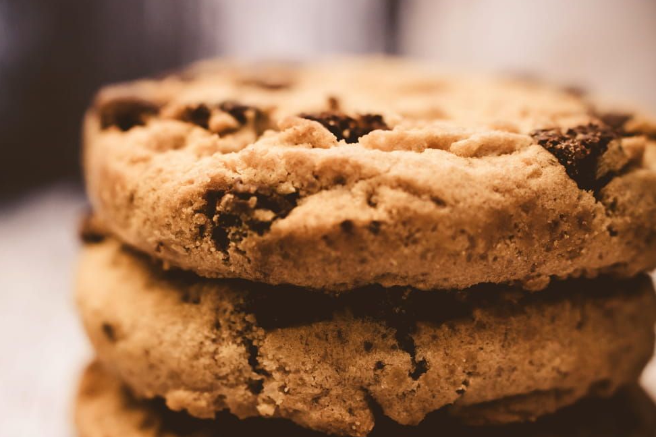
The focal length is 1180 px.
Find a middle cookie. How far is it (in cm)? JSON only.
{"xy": [360, 344], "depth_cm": 12.1}
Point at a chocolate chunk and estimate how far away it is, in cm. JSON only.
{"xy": [244, 213], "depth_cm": 11.7}
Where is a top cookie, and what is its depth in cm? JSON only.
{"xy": [388, 179], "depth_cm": 11.5}
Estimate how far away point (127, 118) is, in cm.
13.9
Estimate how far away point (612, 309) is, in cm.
13.0
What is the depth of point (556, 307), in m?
0.126
